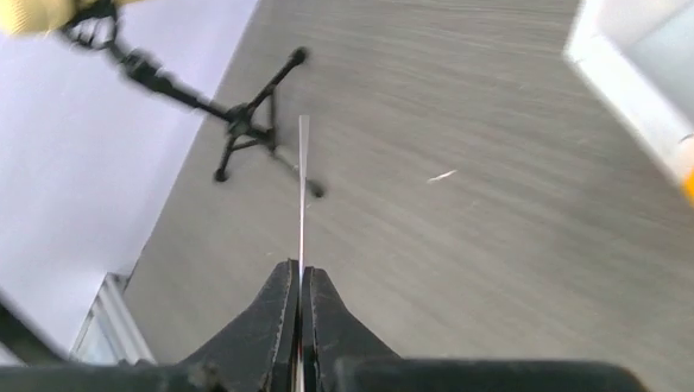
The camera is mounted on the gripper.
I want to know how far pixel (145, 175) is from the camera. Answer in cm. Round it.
79 centimeters
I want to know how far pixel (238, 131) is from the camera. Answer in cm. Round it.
56 centimeters
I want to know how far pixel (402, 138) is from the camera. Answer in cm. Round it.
49 centimeters
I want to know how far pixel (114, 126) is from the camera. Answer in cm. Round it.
73 centimeters
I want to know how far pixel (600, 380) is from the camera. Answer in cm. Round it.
3 centimeters
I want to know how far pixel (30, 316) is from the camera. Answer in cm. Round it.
76 centimeters
